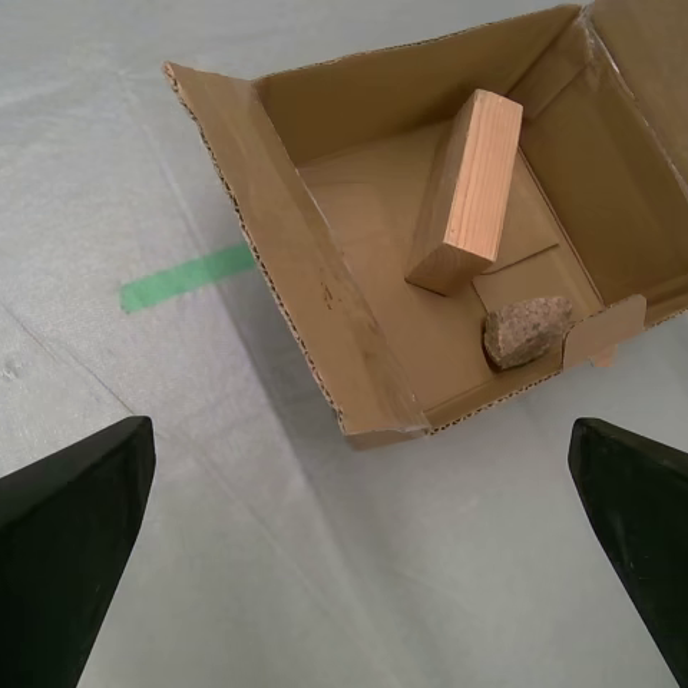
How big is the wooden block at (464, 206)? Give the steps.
Actual size: about 13.9 cm
Edges: (443, 294), (493, 94)
Size in the image = sqrt((493 - 443)^2 + (294 - 94)^2) = 206 px
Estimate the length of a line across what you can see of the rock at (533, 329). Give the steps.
Actual size: about 6.2 cm
Edges: (485, 342), (568, 321)
Size in the image = sqrt((568 - 485)^2 + (342 - 321)^2) = 86 px
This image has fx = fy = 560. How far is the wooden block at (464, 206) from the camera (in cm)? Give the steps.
Depth = focal length * actual size / size in the image = 560 * 13.9 / 206 = 37.8 cm
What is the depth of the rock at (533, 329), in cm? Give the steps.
Depth = focal length * actual size / size in the image = 560 * 6.2 / 86 = 40.4 cm
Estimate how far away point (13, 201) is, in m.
0.357
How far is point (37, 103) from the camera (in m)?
0.379
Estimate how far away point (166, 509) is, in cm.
33.0
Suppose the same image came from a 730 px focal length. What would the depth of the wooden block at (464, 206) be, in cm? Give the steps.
Depth = focal length * actual size / size in the image = 730 * 13.9 / 206 = 49.3 cm
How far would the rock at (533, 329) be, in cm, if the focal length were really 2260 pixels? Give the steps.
Depth = focal length * actual size / size in the image = 2260 * 6.2 / 86 = 162.9 cm
